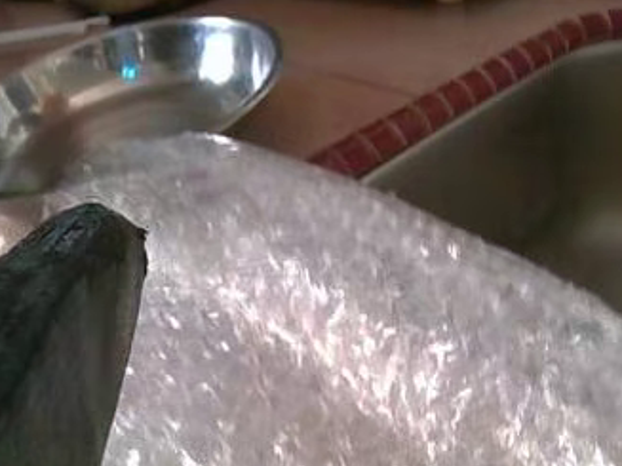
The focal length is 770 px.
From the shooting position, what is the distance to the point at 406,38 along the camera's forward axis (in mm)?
460

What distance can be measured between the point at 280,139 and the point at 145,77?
3.56 inches

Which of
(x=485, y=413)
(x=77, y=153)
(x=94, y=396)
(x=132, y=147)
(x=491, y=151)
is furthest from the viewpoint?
(x=491, y=151)

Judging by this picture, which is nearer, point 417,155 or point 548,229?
point 417,155

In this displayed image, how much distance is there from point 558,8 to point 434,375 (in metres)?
0.37

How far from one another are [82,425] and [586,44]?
0.44 m

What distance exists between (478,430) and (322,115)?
9.74 inches

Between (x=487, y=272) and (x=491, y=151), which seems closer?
(x=487, y=272)

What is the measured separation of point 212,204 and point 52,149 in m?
0.16

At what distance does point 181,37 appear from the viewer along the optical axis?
402mm

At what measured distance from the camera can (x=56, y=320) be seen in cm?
7.3

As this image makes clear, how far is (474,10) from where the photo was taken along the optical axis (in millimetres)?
488

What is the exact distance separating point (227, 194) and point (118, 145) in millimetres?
57

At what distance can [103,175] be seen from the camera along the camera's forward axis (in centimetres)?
26.1

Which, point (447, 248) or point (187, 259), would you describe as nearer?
point (447, 248)

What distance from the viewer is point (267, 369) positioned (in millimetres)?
188

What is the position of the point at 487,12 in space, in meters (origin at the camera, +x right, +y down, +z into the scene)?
(0.112, -0.141, 0.481)

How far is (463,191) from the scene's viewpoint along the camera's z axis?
0.41 m

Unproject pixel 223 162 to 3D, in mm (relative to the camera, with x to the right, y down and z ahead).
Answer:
(-29, -23, 248)

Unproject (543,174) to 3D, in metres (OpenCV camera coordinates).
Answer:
(0.140, -0.036, 0.460)

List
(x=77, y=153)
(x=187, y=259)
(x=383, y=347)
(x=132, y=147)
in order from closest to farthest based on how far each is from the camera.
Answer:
(x=383, y=347), (x=187, y=259), (x=132, y=147), (x=77, y=153)

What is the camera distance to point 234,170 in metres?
0.24

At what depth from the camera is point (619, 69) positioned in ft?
1.49
